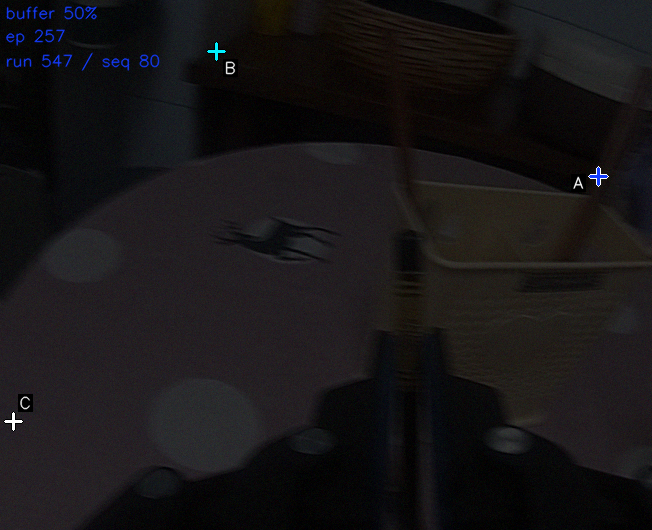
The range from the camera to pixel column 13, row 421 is 10.5in.
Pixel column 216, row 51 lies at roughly 34.9in from the camera.
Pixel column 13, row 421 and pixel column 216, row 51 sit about 31.4in from each other.
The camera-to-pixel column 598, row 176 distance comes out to 10.8in.
